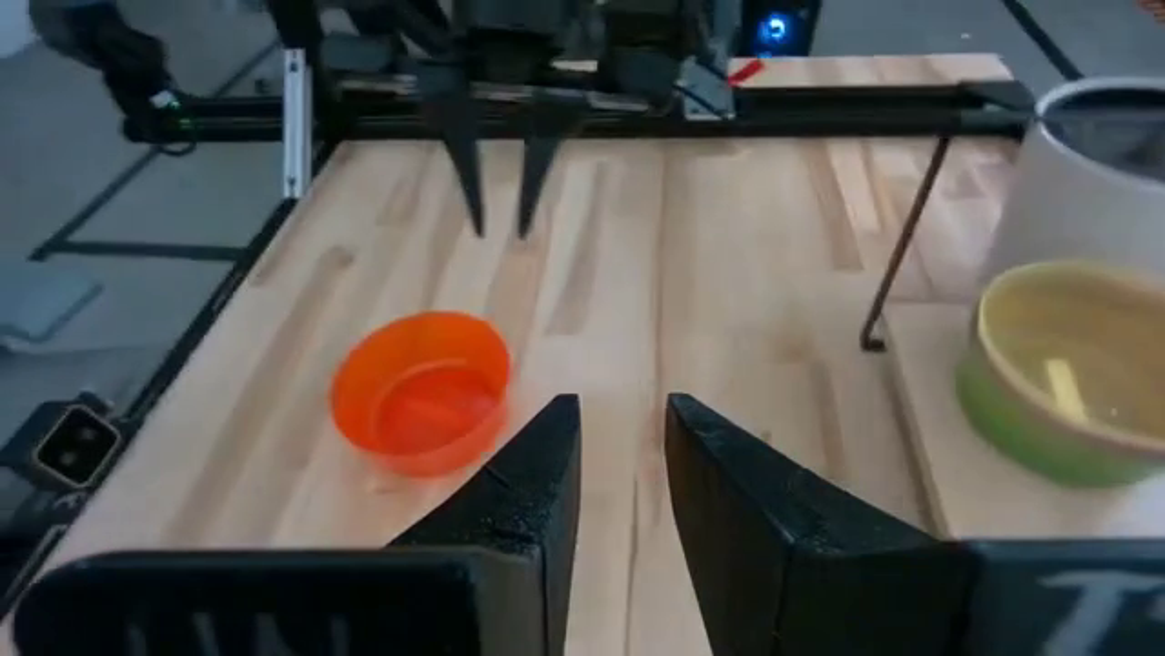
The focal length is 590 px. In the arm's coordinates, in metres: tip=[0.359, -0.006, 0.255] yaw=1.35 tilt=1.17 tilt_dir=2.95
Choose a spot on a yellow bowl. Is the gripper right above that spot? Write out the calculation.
Yellow bowl: pixel (1073, 367)
Spot straight below the gripper: below the image
Error right in the image ≈ 0.261 m
Error up in the image ≈ 0.164 m
Image right, in the arm's axes = (cos(yaw), sin(yaw)) = (cos(1.35), sin(1.35)) = (0.219, 0.976)
Image up, in the arm's axes = (-sin(yaw), cos(yaw)) = (-0.976, 0.219)
Move = error right · image right + error up · image up = 0.261 · (0.219, 0.976) + 0.164 · (-0.976, 0.219) = (-0.103, 0.291) m
Target = tip + move = (0.359, -0.006) + (-0.103, 0.291) = (0.256, 0.285) m
Length of the move = √((-0.103)² + 0.291²) = 0.309 m
Lined up (within 0.02 m)? 0.309 ≥ 0.02, so no
